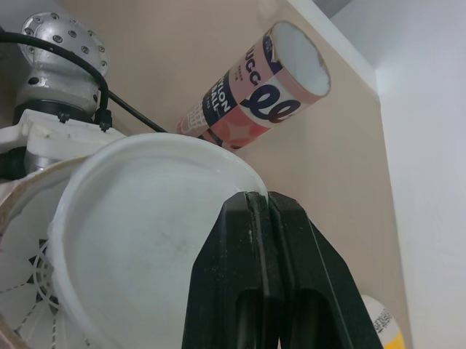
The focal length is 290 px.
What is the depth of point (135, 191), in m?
0.096
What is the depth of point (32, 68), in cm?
18.7
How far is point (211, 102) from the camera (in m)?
0.271
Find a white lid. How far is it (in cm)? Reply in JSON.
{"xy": [146, 226], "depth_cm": 9.8}
